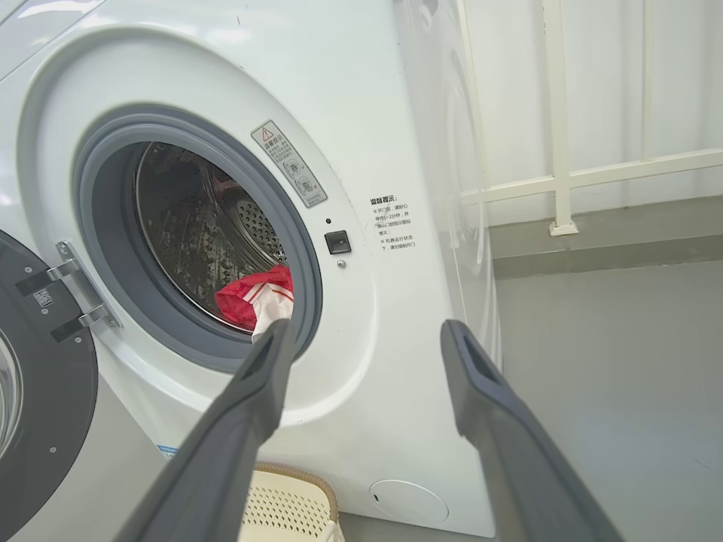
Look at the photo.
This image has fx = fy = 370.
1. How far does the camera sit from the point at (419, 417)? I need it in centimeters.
38.2cm.
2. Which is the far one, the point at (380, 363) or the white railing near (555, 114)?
The white railing near (555, 114).
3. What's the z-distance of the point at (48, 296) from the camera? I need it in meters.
0.449m.
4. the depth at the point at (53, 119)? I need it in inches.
14.4in.
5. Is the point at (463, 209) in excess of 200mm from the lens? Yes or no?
Yes.
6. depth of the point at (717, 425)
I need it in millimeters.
524mm.
